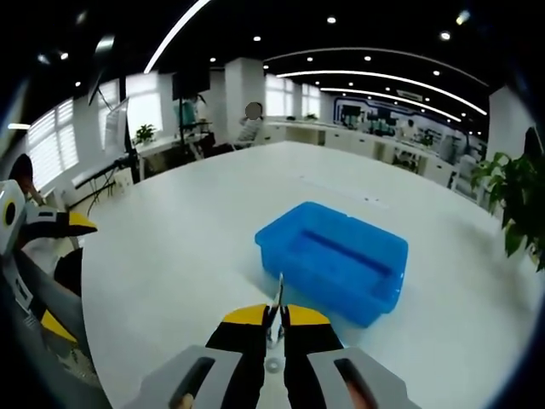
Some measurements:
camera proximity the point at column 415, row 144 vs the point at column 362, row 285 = The point at column 362, row 285.
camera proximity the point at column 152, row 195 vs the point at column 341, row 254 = The point at column 341, row 254.
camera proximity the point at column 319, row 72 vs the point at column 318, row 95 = The point at column 319, row 72.
